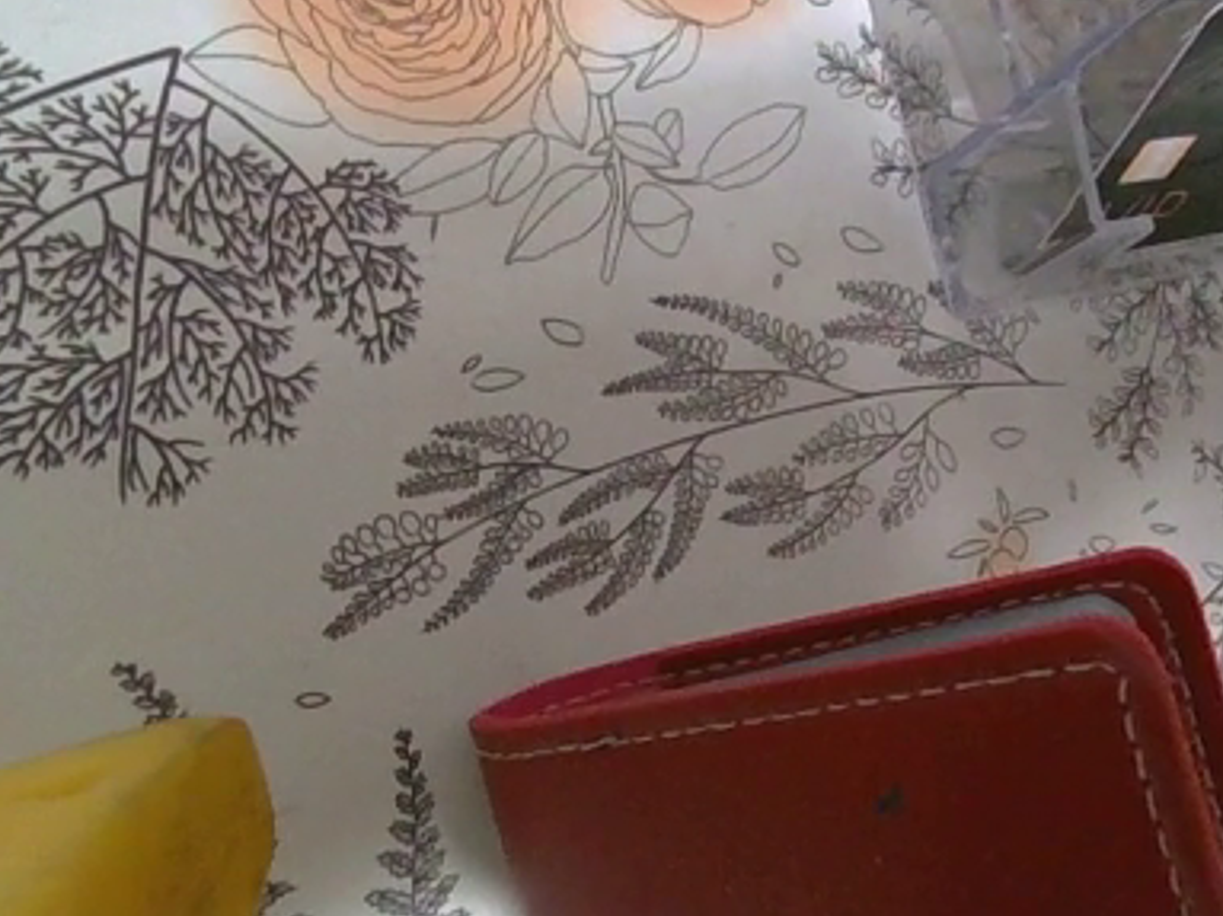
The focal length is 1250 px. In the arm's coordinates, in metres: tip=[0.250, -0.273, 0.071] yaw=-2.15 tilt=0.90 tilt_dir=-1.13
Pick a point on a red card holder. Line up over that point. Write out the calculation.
Red card holder: pixel (943, 834)
Where the gripper would land: (736, 757)
Offset right in the image ≈ 0.010 m
Offset up in the image ≈ -0.006 m
Image right, in the arm's axes = (cos(yaw), sin(yaw)) = (cos(-2.15), sin(-2.15)) = (-0.547, -0.837)
Image up, in the arm's axes = (-sin(yaw), cos(yaw)) = (0.837, -0.547)
Move = offset right * image right + offset up * image up = 0.010 * (-0.547, -0.837) + (-0.006) * (0.837, -0.547) = (-0.010, -0.005) m
New position = tip + move = (0.250, -0.273) + (-0.010, -0.005) = (0.240, -0.278) m
Distance to move = sqrt((-0.010)^2 + (-0.005)^2) = 0.011 m
Lined up before moving (within 0.02 m)? 0.011 < 0.02, so yes
